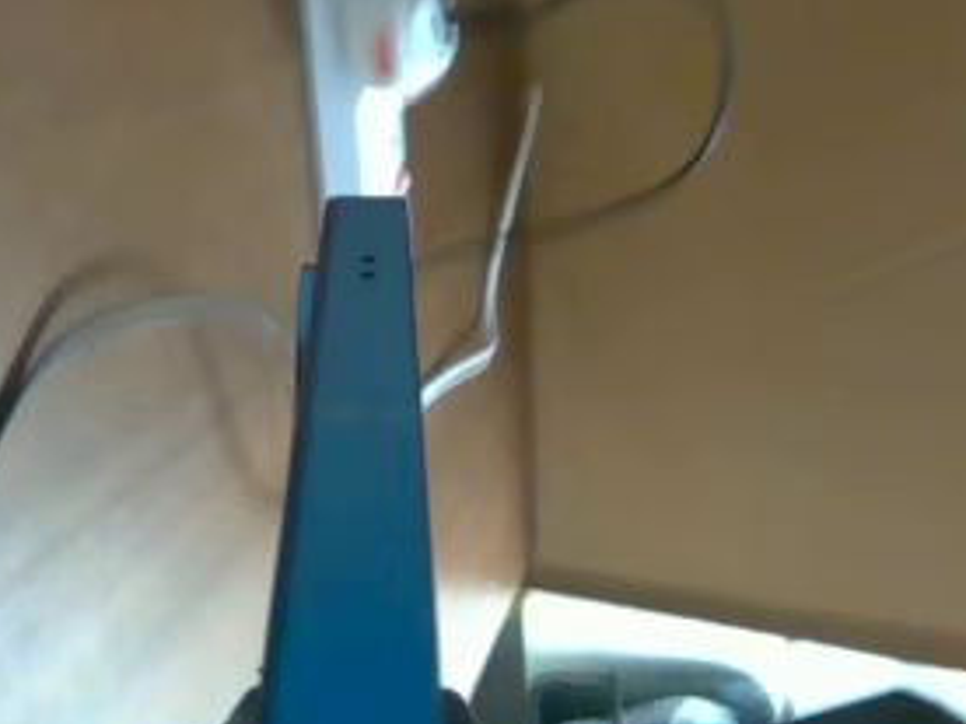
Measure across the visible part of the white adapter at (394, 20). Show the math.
True size ≈ 6.8 cm
Edge pixels: (301, 28), (448, 16)
Apparent size = √((448 − 301)² + (28 − 16)²) = 147 px
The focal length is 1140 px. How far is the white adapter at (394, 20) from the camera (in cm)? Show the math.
Distance from the camera = focal length × true size / apparent size = 1140 × 6.8 / 147 = 52.7 cm
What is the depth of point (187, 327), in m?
0.449
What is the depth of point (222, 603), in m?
0.488
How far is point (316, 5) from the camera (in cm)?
52.5
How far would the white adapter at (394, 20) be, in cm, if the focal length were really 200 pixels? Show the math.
Distance from the camera = focal length × true size / apparent size = 200 × 6.8 / 147 = 9.3 cm
